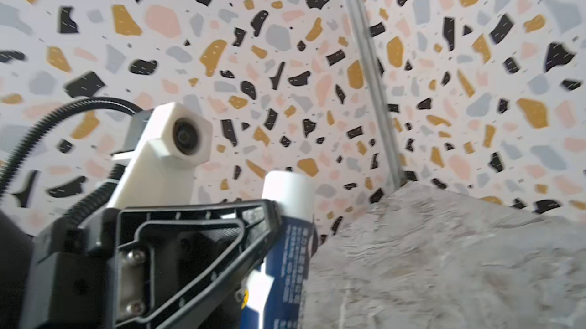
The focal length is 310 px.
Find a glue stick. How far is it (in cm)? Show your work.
Location: (271, 320)
Endpoints: (243, 300), (303, 310)
Size in pixels = sqrt((303 - 243)**2 + (310 - 300)**2) = 61 px
Physical size ~ 2.3 cm
Distance from the camera = focal length * physical size / size in pixels = 310 * 2.3 / 61 = 11.7 cm
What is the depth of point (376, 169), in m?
0.888
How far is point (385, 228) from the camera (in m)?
0.725
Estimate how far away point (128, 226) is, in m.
0.142
